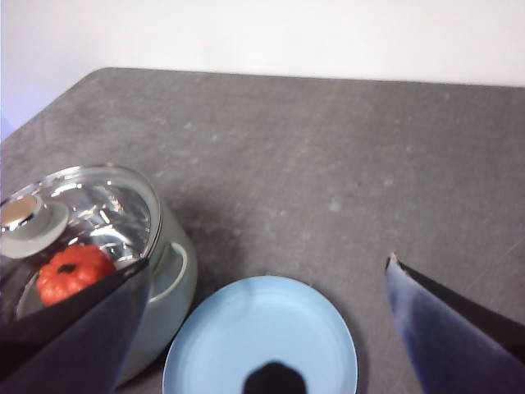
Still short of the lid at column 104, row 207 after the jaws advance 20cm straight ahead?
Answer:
yes
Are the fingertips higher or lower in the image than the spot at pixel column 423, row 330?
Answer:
higher
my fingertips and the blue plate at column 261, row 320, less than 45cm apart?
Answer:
yes
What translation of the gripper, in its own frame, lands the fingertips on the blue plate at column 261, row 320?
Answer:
left 0.9cm, down 21.9cm, forward 23.4cm
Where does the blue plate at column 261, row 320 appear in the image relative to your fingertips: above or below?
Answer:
below
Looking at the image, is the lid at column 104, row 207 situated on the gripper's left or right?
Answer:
left
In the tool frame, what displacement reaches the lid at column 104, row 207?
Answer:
left 21.7cm, down 11.9cm, forward 33.7cm
